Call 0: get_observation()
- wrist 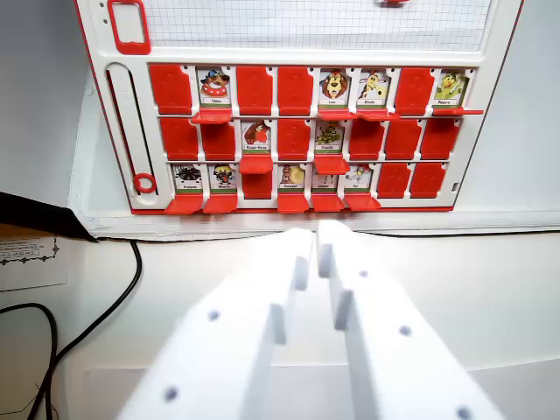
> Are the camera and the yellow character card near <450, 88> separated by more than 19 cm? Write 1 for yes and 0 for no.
1
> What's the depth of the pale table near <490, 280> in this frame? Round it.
30 cm
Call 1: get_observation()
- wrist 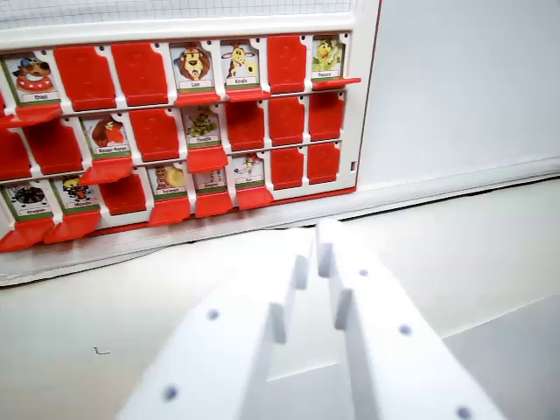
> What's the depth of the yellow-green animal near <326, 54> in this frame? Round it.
22 cm
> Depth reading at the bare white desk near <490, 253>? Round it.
31 cm
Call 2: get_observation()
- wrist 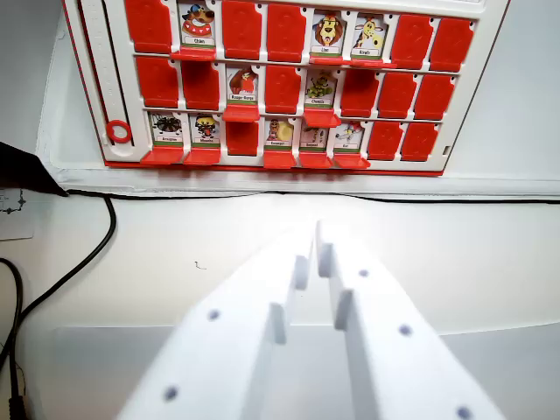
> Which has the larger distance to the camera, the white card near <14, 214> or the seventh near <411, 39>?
the white card
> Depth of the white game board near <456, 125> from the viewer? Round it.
27 cm
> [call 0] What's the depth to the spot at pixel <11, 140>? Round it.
23 cm
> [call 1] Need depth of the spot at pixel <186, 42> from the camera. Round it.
19 cm
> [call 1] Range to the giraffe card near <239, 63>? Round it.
21 cm
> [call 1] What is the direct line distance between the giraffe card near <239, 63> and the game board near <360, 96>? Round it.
9 cm
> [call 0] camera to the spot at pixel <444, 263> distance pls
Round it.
31 cm
